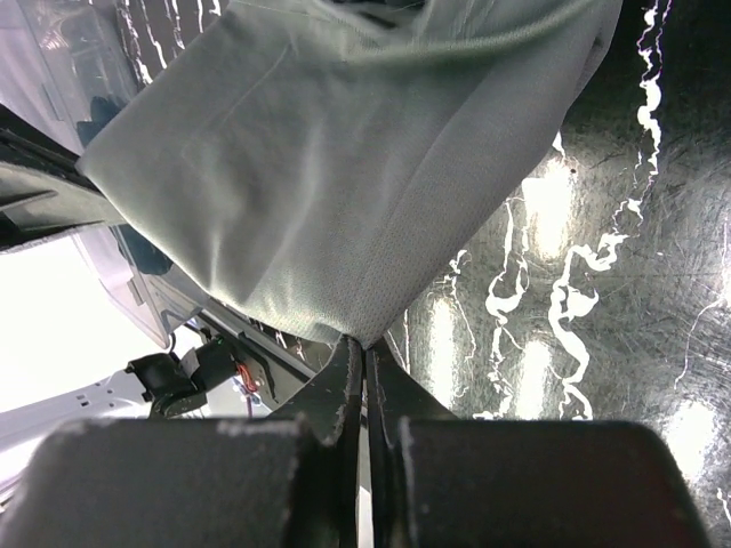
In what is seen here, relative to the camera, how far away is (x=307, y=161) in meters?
0.21

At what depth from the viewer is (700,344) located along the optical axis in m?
0.20

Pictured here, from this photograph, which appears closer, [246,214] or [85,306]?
[246,214]

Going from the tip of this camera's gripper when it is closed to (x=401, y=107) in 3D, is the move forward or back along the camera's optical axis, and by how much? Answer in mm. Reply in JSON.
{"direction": "forward", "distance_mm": 37}

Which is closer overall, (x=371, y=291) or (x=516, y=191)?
(x=371, y=291)

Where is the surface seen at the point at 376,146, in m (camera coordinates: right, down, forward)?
(0.003, -0.056, 0.188)

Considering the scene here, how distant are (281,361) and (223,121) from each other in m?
0.37

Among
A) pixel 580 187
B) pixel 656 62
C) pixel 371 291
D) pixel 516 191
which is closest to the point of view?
pixel 371 291

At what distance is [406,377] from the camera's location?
100mm

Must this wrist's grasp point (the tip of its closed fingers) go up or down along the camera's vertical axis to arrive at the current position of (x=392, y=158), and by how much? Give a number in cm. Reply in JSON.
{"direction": "up", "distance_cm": 6.8}

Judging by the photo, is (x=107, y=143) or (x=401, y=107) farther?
(x=107, y=143)

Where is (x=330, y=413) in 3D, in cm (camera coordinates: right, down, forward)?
(-0.7, 2.4, 7.9)

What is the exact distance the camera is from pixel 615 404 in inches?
9.60

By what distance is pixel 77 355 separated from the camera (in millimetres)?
810

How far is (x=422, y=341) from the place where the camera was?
1.123 ft

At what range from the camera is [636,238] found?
0.20m

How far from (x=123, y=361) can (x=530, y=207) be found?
0.89 m

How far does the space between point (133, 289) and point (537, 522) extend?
0.59m

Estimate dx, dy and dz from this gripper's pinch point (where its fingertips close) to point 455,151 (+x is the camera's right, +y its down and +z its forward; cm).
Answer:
(3.3, -6.6, 1.3)

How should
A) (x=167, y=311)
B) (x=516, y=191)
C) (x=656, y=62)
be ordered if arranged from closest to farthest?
1. (x=656, y=62)
2. (x=516, y=191)
3. (x=167, y=311)

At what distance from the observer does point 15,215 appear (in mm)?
233

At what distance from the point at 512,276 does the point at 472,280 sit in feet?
0.10

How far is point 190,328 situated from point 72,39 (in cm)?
43.6

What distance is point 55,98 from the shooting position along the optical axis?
0.63m

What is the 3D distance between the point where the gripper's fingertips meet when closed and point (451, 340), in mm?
179

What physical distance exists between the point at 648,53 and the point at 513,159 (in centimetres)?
7.0

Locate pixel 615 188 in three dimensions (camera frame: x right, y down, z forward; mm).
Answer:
(108, -40, 195)
